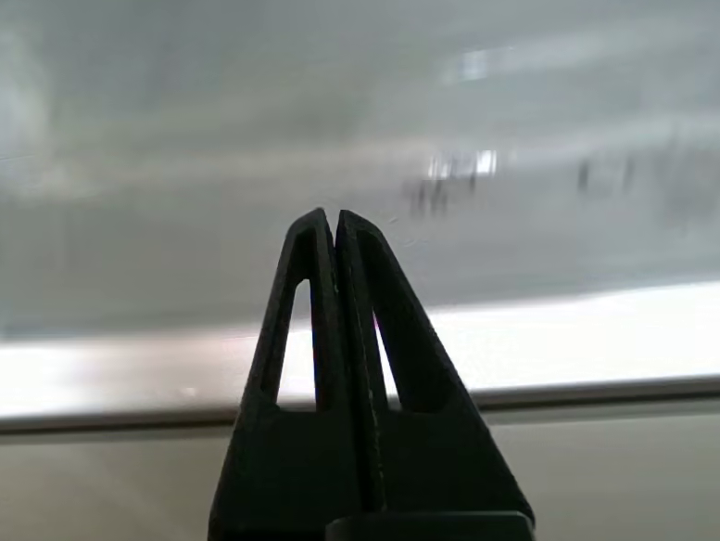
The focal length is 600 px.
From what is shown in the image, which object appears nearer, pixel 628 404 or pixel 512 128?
pixel 512 128

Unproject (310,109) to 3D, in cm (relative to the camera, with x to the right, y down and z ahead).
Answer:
(-1.2, -3.7, 13.7)

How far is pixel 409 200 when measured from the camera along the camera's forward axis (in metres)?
0.157

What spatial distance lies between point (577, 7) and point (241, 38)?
0.070 m

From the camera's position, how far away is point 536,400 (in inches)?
8.57

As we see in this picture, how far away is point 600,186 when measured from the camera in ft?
0.508

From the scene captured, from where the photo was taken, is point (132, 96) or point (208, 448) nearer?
point (132, 96)

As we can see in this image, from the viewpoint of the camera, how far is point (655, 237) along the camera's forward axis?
16.7 cm

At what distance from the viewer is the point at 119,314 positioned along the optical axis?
187 mm

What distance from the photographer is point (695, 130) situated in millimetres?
144

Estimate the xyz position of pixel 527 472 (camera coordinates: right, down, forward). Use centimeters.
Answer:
(5.3, 6.4, 20.2)

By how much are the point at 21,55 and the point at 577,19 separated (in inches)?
4.75

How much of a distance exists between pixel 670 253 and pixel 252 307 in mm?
118

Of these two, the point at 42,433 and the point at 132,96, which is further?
the point at 42,433

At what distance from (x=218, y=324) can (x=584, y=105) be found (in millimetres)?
121

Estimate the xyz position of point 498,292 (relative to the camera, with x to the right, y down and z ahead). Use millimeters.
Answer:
(39, 6, 181)

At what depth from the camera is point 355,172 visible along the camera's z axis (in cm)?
15.0

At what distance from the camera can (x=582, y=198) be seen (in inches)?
6.19

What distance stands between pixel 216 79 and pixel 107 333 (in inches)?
4.11

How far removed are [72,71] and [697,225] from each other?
0.522ft

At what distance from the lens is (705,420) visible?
207mm
